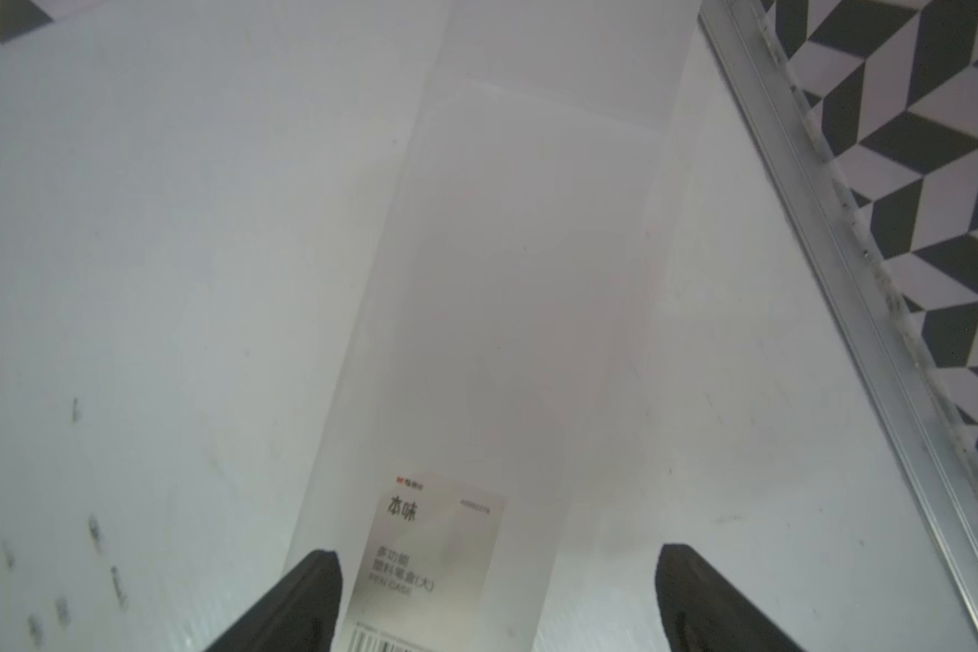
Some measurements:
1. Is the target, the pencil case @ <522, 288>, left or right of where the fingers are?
right
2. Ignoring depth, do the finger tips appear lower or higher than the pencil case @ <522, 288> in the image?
lower
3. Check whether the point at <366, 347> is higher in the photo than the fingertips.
yes
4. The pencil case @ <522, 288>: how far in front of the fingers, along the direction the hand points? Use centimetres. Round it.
6
